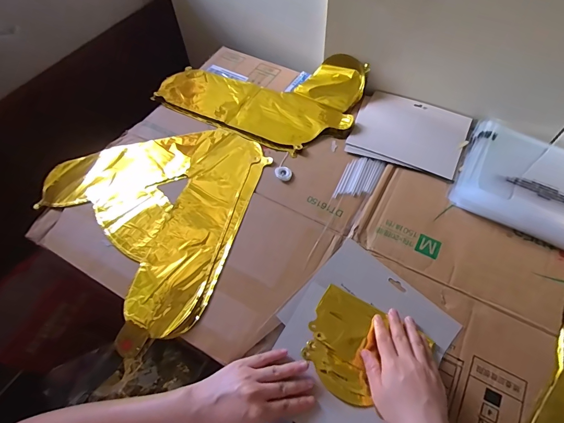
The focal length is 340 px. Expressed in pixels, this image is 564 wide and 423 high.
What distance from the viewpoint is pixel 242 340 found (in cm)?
47.3

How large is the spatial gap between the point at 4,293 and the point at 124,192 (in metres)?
0.67

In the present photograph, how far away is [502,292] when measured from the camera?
490 millimetres

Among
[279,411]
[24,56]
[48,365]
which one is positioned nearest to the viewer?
[279,411]

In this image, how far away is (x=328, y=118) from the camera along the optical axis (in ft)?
2.21

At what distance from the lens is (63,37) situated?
34.06 inches

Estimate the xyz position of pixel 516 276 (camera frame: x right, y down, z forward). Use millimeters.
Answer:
(343, 95, 502)

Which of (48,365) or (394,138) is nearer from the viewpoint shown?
(394,138)

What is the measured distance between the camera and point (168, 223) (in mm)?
571

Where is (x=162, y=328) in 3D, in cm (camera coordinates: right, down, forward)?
(-16.8, 16.4, 48.4)

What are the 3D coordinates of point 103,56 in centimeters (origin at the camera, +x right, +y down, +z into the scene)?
(-51.5, -44.8, 99.3)

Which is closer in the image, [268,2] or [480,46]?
[480,46]

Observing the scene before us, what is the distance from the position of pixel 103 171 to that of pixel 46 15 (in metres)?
0.46

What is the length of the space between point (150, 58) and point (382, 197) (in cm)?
94.0

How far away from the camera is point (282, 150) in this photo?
647 mm

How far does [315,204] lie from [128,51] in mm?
856

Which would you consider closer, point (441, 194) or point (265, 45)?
point (441, 194)

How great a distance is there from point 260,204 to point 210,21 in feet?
2.57

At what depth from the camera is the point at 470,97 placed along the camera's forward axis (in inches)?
25.69

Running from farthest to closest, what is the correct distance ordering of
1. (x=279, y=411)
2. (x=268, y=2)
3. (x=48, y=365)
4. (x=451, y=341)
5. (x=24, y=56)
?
(x=268, y=2)
(x=48, y=365)
(x=24, y=56)
(x=451, y=341)
(x=279, y=411)

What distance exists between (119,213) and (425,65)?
0.62m

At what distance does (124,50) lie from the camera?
3.417ft

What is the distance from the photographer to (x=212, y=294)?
506 millimetres
